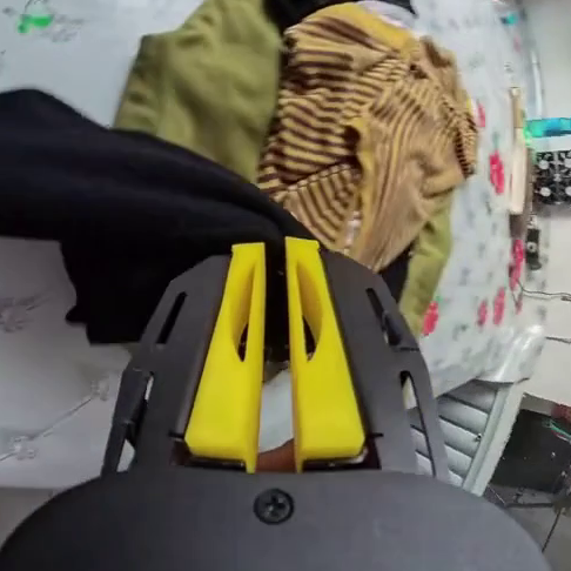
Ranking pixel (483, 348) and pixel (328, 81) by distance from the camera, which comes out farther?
I think pixel (483, 348).

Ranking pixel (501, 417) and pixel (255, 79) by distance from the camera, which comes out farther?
I think pixel (501, 417).

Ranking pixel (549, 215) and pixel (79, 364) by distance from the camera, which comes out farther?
I think pixel (549, 215).

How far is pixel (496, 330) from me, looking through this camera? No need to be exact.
98 cm, roughly.

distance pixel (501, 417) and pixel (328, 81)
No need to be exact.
It comes to 141 cm.

